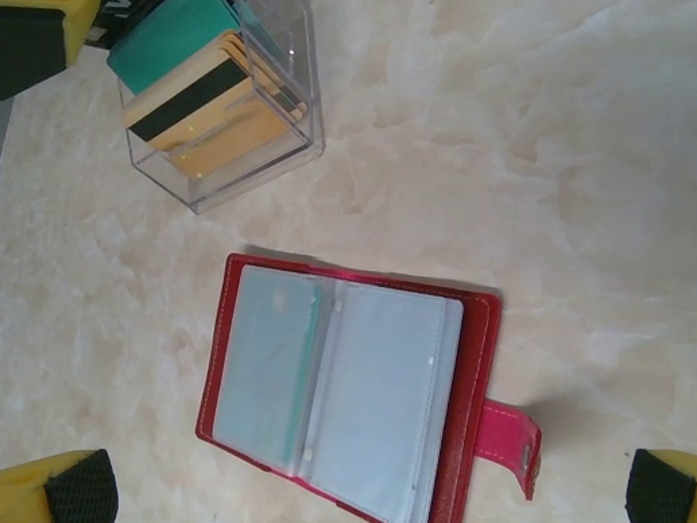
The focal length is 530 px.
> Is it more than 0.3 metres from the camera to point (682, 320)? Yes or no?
No.
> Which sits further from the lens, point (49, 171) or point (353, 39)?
point (49, 171)
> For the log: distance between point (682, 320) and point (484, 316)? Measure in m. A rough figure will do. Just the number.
0.07
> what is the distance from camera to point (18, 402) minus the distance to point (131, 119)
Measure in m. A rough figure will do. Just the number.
0.14
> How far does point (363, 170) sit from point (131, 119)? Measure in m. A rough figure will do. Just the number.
0.14
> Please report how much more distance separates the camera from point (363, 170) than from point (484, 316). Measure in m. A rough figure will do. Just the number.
0.06
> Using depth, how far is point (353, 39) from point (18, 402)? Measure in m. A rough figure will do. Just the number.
0.40
